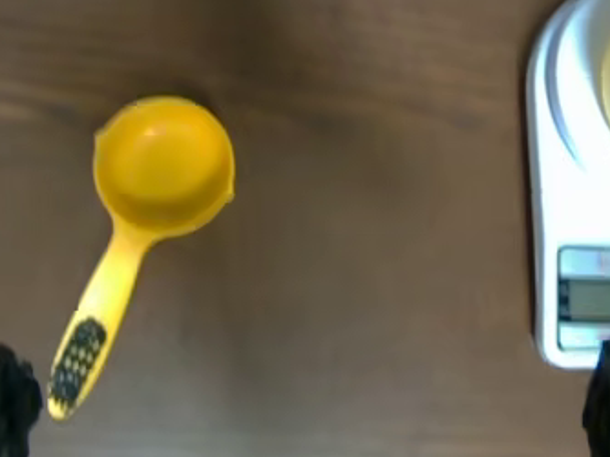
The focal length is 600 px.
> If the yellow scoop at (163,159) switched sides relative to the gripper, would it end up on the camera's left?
no
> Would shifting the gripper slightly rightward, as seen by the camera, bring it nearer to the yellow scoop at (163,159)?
no
